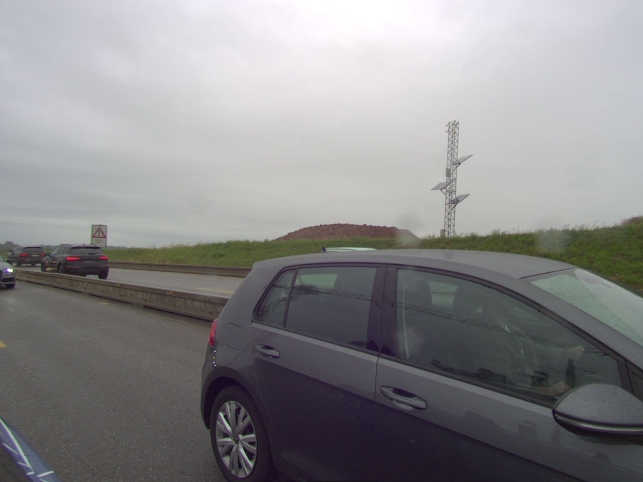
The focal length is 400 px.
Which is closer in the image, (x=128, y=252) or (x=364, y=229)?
(x=364, y=229)

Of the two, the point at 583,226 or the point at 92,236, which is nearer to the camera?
the point at 583,226

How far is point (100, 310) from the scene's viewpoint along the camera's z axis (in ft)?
31.8

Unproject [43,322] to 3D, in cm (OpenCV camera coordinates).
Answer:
(-554, 158, 818)

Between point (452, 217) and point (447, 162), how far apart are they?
180 inches

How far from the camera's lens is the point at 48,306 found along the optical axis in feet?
34.6

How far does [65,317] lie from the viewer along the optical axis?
865 cm

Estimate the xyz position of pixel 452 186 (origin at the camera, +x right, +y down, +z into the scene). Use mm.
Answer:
(11103, -4427, 33415)

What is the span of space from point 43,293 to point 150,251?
3661cm

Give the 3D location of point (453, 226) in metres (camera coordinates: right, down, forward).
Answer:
(11.13, -1.22, 33.34)

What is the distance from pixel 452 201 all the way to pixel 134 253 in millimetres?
37605

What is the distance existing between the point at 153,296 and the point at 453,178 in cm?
2924

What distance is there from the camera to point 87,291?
1290cm

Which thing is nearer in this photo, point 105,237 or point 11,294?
point 11,294

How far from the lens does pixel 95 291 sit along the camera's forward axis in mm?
12492

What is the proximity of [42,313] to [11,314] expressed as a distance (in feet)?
2.61

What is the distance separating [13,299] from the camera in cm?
1214

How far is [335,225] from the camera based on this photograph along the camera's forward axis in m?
45.2

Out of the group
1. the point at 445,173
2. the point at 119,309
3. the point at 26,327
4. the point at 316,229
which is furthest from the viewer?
the point at 316,229

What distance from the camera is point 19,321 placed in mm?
8363

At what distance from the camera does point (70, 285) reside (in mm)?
14069

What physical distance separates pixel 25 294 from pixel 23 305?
3.56m

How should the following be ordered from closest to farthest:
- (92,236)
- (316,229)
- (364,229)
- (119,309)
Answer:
1. (119,309)
2. (92,236)
3. (364,229)
4. (316,229)
